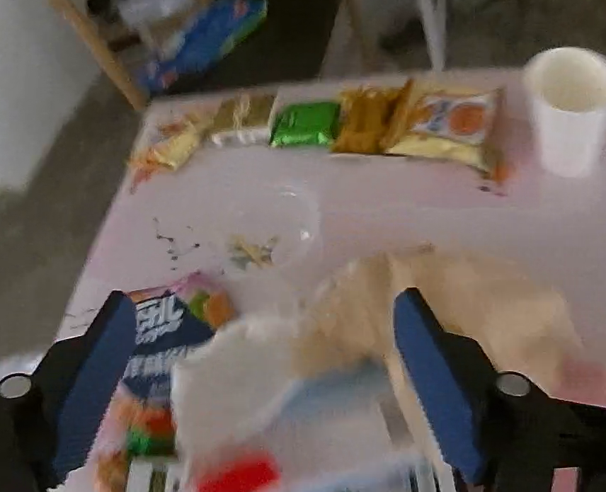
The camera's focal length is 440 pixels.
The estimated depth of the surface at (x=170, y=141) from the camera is 46.6 cm.
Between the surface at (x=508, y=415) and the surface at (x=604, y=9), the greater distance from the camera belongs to the surface at (x=604, y=9).
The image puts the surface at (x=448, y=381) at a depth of 8.3 cm.
